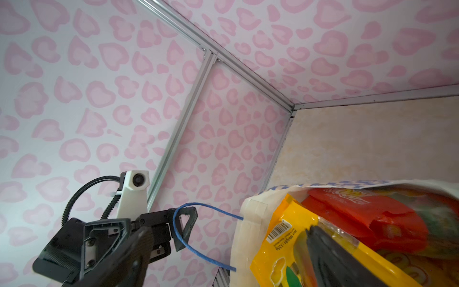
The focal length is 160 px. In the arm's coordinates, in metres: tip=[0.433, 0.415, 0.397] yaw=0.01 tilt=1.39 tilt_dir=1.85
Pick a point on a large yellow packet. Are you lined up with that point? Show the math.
Large yellow packet: at (276, 269)
Spot straight below the gripper: (432, 281)
Error right in the image ≈ -0.097 m
Error up in the image ≈ 0.010 m
Image right, in the arm's axes = (cos(yaw), sin(yaw)) = (cos(0.01), sin(0.01)) = (1.000, 0.010)
Image up, in the arm's axes = (-sin(yaw), cos(yaw)) = (-0.010, 1.000)
Move = error right × image right + error up × image up = -0.097 × (1.000, 0.010) + 0.010 × (-0.010, 1.000) = (-0.097, 0.009) m
Target = tip + move = (0.433, 0.415) + (-0.097, 0.009) = (0.336, 0.424) m
Length of the move = √((-0.097)² + 0.009²) = 0.097 m
Lined up (within 0.02 m)? 0.097 ≥ 0.02, so no
